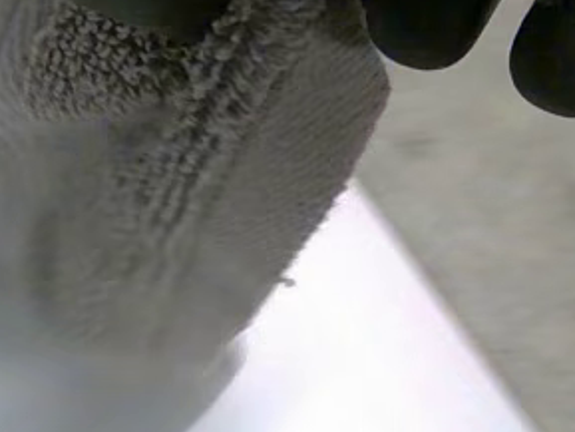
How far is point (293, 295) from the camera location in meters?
0.581

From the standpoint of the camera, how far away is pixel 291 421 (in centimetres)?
50.6

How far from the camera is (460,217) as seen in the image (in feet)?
2.266

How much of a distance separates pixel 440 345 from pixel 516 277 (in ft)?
0.285

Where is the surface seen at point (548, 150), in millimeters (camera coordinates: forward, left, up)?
(639, -216, 54)

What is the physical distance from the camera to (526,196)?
656 mm

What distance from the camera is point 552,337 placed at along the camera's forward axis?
671 mm

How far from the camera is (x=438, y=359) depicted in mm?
658

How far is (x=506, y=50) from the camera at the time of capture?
2.096 feet

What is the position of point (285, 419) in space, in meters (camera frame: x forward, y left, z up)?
(0.504, 0.001, -0.124)

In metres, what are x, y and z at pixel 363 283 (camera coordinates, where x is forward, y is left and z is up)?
(0.651, -0.062, -0.054)

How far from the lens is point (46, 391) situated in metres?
0.407

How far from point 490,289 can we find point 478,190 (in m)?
0.088

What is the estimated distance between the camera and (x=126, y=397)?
17.15 inches
